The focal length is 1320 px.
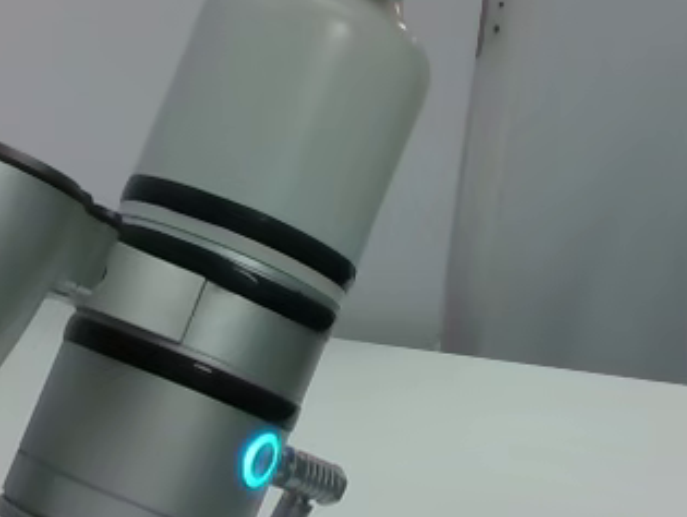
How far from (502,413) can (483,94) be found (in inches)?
8.21

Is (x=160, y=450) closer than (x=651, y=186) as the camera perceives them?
Yes

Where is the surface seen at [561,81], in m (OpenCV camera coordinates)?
(0.133, -0.108, 0.849)

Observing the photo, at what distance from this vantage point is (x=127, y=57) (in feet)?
2.669

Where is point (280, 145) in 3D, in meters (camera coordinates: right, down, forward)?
(-0.013, -0.022, 0.265)

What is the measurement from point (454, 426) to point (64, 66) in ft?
1.067

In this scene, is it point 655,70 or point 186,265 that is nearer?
point 186,265

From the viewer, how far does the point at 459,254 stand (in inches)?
34.41

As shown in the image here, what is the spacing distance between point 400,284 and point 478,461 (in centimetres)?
19.4

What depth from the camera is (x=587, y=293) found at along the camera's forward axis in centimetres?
89.7

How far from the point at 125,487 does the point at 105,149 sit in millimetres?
602

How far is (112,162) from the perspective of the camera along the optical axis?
2.735ft

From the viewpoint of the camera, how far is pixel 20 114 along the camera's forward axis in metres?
0.826

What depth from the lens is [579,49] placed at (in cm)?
84.5

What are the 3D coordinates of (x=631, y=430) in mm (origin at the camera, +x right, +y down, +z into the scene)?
(156, 95, 742)

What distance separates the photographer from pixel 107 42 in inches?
31.93

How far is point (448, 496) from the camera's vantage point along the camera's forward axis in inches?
25.35

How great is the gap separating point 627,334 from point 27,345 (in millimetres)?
403

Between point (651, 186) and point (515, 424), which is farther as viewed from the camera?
point (651, 186)

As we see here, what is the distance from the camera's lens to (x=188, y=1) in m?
0.803

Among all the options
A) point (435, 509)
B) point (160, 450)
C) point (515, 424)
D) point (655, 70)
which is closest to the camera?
point (160, 450)

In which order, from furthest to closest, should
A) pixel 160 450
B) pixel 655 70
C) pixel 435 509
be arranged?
pixel 655 70 > pixel 435 509 > pixel 160 450

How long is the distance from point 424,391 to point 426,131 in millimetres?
165
